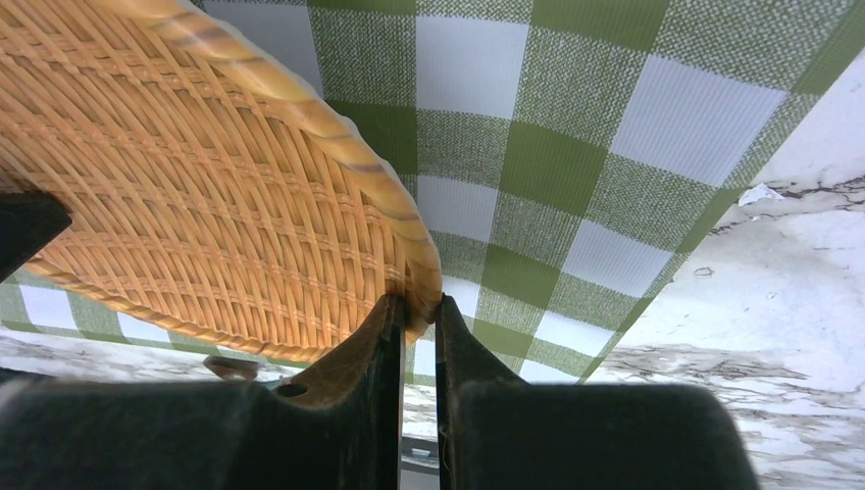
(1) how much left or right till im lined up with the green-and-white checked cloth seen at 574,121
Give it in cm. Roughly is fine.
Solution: right: 4cm
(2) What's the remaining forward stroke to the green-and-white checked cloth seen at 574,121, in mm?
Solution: 11mm
